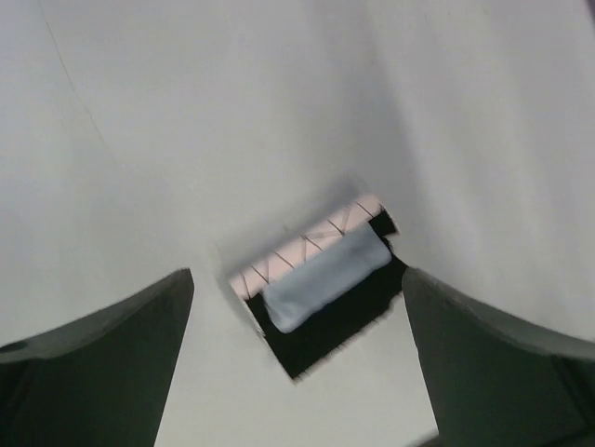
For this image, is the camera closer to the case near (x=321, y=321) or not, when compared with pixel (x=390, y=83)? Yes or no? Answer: Yes.
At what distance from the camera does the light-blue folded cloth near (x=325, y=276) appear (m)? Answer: 0.359 metres.
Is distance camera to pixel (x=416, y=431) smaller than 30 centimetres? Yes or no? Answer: No.
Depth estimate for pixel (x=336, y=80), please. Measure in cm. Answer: 39.0 centimetres.
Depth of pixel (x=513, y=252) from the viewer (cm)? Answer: 42.5 centimetres.
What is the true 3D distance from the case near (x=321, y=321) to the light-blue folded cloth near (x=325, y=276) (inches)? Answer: 1.7 inches.
